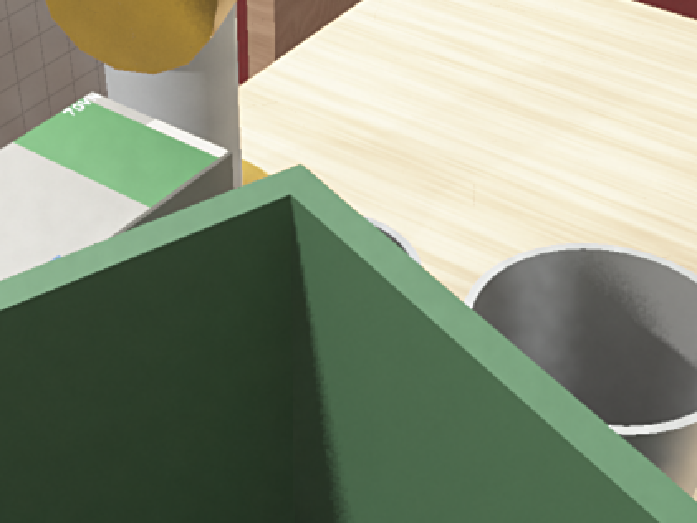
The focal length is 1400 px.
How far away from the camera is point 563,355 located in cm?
49.0

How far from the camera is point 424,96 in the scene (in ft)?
2.467

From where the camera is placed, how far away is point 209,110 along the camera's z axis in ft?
1.834

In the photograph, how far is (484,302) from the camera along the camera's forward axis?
1.491ft

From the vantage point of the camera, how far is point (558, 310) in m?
0.479

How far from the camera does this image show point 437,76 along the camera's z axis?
76.8cm

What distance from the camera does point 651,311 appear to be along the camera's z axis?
1.546 ft

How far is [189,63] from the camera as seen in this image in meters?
0.540
